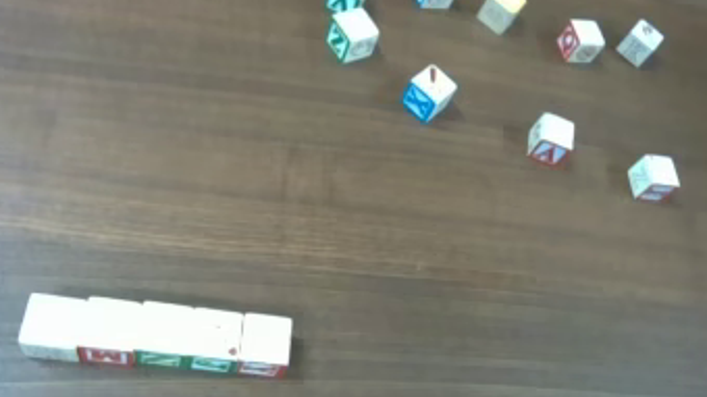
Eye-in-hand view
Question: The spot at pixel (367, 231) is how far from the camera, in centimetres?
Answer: I'd say 50.6 cm.

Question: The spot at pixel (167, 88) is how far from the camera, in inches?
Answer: About 20.6 in.

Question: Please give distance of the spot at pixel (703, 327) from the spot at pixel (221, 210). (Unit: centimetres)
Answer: Approximately 40.6 cm.

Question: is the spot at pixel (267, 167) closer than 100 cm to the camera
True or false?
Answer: True.

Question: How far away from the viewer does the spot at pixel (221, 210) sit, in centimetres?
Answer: I'd say 48.3 cm.

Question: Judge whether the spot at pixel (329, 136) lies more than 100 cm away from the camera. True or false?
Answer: False.

